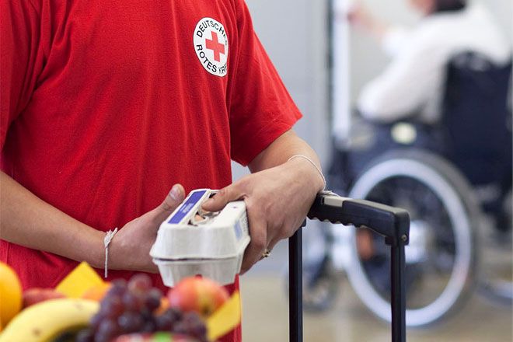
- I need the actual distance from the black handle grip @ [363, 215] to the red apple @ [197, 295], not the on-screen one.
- 1.8 feet
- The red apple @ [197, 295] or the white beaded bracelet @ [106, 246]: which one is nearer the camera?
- the red apple
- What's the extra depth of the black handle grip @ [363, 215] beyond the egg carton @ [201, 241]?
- 1.0 feet
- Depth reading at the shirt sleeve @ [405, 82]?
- 15.1 feet
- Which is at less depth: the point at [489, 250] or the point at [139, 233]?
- the point at [139, 233]
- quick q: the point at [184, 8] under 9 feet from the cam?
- yes
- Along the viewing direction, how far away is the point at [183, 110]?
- 6.4 feet
